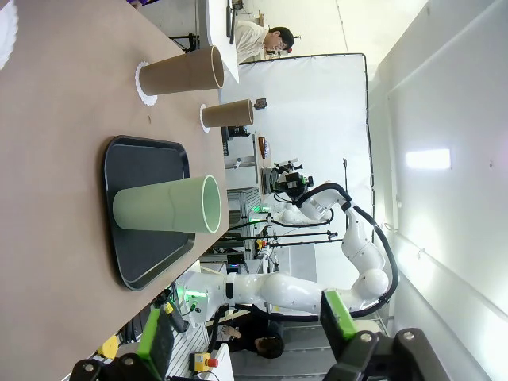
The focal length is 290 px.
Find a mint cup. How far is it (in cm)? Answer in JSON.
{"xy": [166, 205], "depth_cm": 39.3}
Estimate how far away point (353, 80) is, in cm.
324.8
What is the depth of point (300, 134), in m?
3.389
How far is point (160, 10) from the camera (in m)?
2.360
